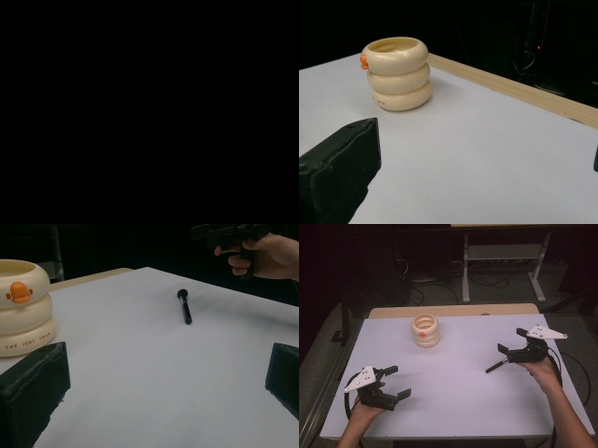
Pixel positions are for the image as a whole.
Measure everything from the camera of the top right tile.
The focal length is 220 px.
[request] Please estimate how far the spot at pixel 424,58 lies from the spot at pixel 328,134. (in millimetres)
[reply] I'd say 180 millimetres.
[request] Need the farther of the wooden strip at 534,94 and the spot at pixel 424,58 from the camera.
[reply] The wooden strip at 534,94 lies farther out.
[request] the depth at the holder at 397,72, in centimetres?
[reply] I'd say 33.0 centimetres.
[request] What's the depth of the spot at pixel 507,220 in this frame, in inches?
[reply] Roughly 8.0 inches from the viewpoint.
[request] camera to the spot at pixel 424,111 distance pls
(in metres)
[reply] Around 0.370 metres.
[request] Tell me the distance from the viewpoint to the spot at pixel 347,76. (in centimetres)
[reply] Approximately 50.6 centimetres.
